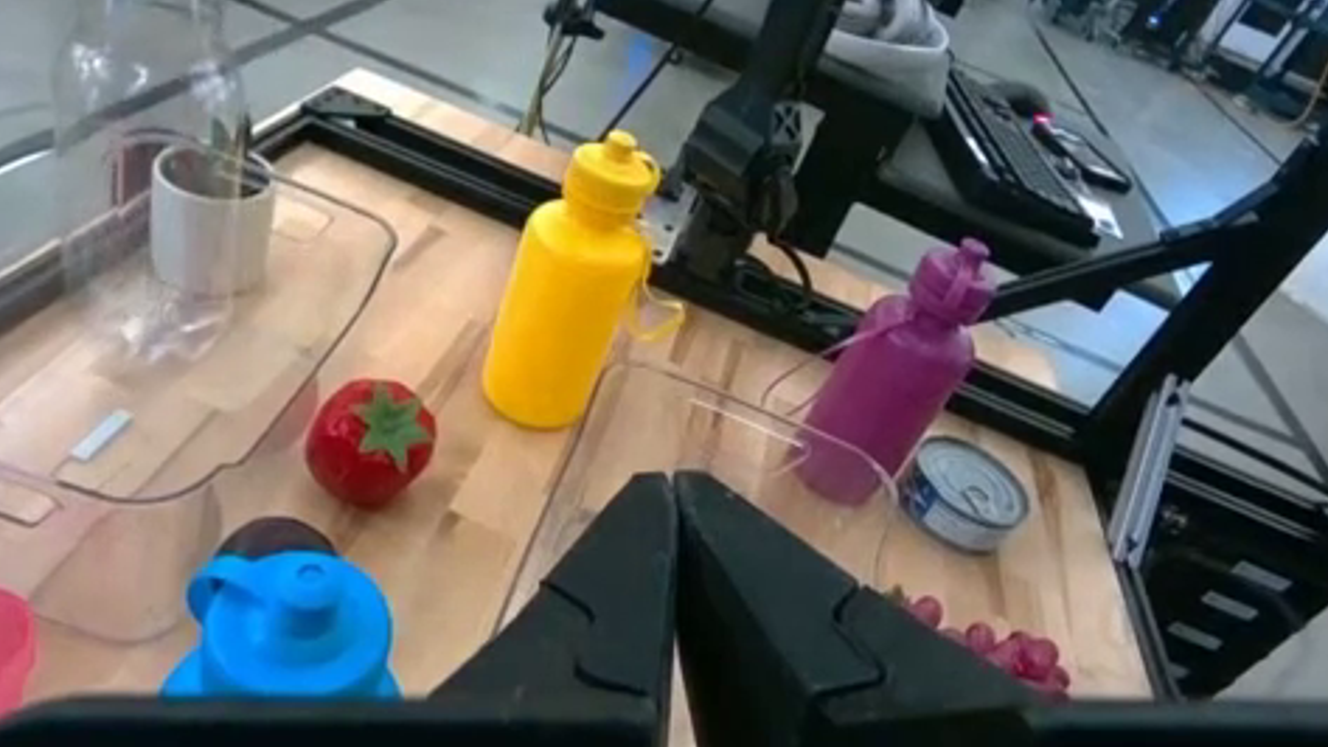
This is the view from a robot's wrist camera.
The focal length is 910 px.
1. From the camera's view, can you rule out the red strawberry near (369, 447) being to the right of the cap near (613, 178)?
Yes
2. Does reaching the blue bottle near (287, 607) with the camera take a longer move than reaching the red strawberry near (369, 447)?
No
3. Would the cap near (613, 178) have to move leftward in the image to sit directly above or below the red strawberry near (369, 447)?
Yes
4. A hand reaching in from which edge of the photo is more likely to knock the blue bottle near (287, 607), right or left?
Left
